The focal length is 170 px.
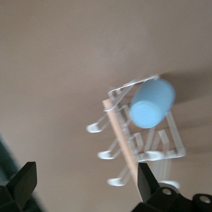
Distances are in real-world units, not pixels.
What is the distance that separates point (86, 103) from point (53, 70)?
0.147 metres

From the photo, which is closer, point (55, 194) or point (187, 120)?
point (187, 120)

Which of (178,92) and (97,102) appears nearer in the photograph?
(178,92)

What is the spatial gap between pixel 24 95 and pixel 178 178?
0.581 metres

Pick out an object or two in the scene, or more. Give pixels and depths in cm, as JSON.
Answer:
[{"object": "holder", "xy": [169, 140], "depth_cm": 46.8}]

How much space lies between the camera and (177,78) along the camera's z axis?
0.407 m

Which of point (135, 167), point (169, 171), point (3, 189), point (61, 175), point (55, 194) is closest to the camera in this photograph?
point (3, 189)

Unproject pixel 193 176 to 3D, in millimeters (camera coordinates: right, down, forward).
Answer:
(241, 195, 482)

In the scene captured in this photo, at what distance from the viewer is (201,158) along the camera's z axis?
45.4 centimetres

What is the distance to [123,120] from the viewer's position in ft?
1.646

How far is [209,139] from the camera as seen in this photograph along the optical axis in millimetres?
429

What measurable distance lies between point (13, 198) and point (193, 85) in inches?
15.89

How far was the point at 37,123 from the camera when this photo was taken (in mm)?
650

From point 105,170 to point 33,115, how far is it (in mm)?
338

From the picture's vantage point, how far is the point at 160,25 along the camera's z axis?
1.250 feet

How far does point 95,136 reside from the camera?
1.855 feet

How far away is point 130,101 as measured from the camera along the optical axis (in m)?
0.468

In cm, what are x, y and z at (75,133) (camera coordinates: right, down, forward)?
(-10.7, 9.4, 59.3)
